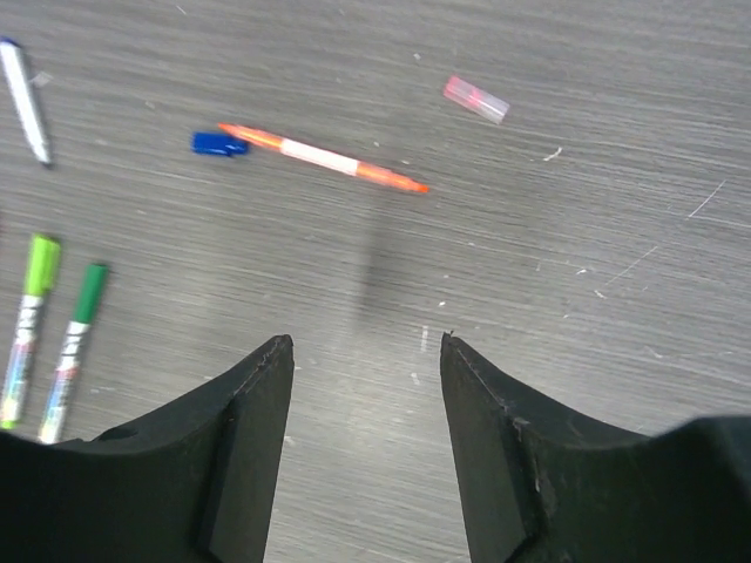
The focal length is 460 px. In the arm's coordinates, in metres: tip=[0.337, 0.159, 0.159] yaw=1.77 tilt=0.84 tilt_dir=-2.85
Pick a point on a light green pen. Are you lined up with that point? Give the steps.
Light green pen: at (45, 249)
Going straight down, the gripper lands at: (389, 307)
Error right in the image ≈ -0.231 m
Error up in the image ≈ 0.037 m
Image right, in the arm's axes = (cos(yaw), sin(yaw)) = (cos(1.77), sin(1.77)) = (-0.198, 0.980)
Image up, in the arm's axes = (-sin(yaw), cos(yaw)) = (-0.980, -0.198)
Move = error right × image right + error up × image up = -0.231 × (-0.198, 0.980) + 0.037 × (-0.980, -0.198) = (0.009, -0.234) m
Target = tip + move = (0.337, 0.159) + (0.009, -0.234) = (0.346, -0.075) m
Distance to move = √(0.009² + (-0.234)²) = 0.234 m
Lined up (within 0.02 m)? 0.234 ≥ 0.02, so no
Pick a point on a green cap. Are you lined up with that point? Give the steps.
Green cap: at (95, 278)
Going straight down, the gripper lands at: (389, 307)
Error right in the image ≈ -0.195 m
Error up in the image ≈ 0.018 m
Image right, in the arm's axes = (cos(yaw), sin(yaw)) = (cos(1.77), sin(1.77)) = (-0.198, 0.980)
Image up, in the arm's axes = (-sin(yaw), cos(yaw)) = (-0.980, -0.198)
Move = error right × image right + error up × image up = -0.195 × (-0.198, 0.980) + 0.018 × (-0.980, -0.198) = (0.021, -0.195) m
Target = tip + move = (0.337, 0.159) + (0.021, -0.195) = (0.358, -0.036) m
Distance to move = √(0.021² + (-0.195)²) = 0.196 m
Lined up (within 0.02 m)? 0.196 ≥ 0.02, so no
